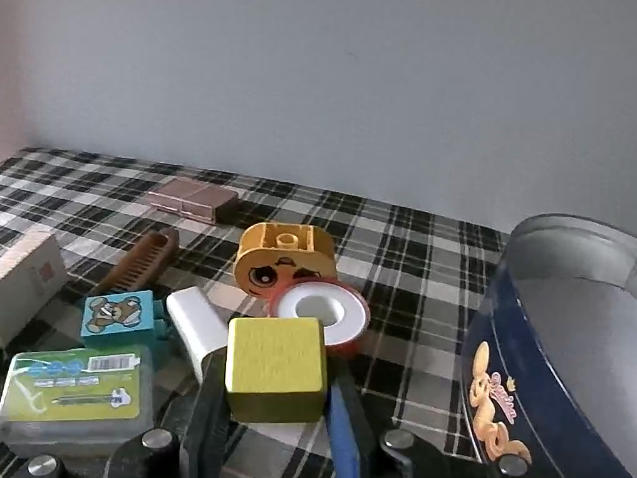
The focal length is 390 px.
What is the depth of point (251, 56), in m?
0.342
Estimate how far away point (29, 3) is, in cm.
38.5
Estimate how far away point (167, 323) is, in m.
0.195
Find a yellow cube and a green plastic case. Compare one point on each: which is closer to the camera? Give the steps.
Yellow cube: pixel (275, 367), depth ≈ 10.5 cm
Green plastic case: pixel (76, 392), depth ≈ 15.1 cm
Compare the depths: 10.5 < 15.1
Answer: yellow cube
